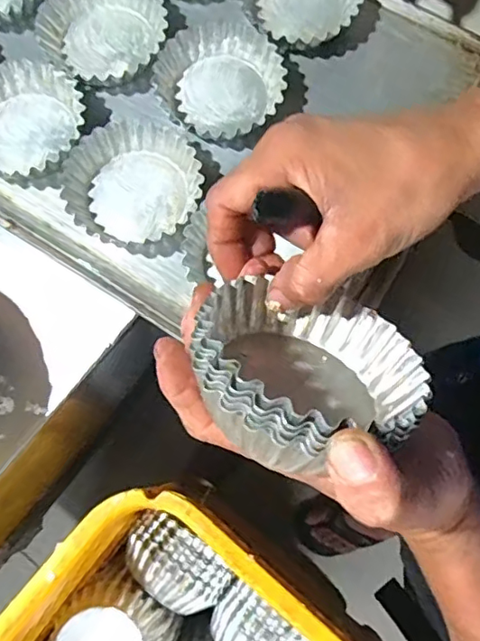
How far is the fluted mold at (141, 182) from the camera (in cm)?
42.1
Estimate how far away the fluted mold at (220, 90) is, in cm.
44.4
